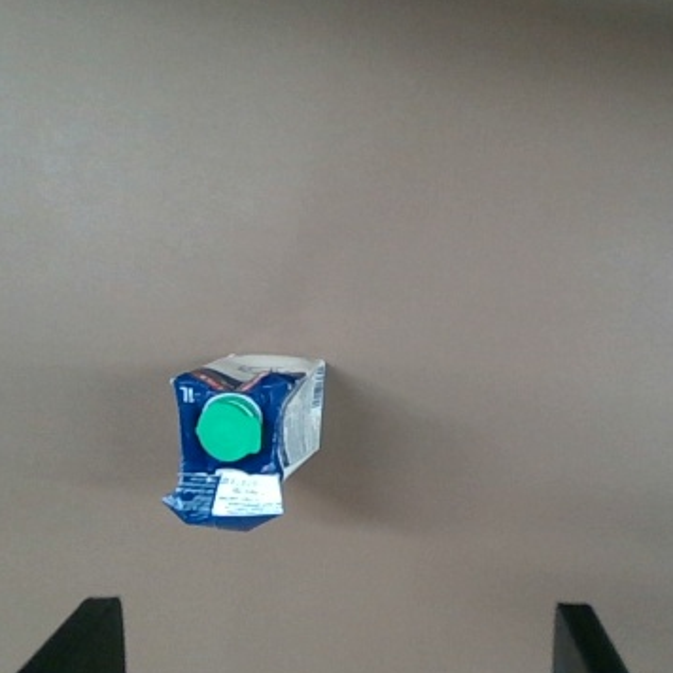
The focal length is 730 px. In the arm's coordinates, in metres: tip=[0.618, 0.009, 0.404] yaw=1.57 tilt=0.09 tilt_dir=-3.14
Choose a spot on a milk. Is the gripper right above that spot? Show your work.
Milk: pixel (241, 437)
Going straight down, the gripper lands at: (376, 417)
Error right in the picture: about -0.064 m
Error up in the picture: about 0.013 m, after correcting for the viewing angle (in raw pixels, the point is below the landing spot)
Picture right, in the arm's axes = (cos(yaw), sin(yaw)) = (cos(1.57), sin(1.57)) = (0.001, 1.000)
Picture up, in the arm's axes = (-sin(yaw), cos(yaw)) = (-1.000, 0.001)
Move = error right * picture right + error up * picture up = -0.064 * (0.001, 1.000) + 0.013 * (-1.000, 0.001) = (-0.013, -0.064) m
New position = tip + move = (0.618, 0.009) + (-0.013, -0.064) = (0.605, -0.055) m
Distance to move = sqrt((-0.013)^2 + (-0.064)^2) = 0.065 m
Lined up (within 0.02 m)? 0.065 >= 0.02, so no
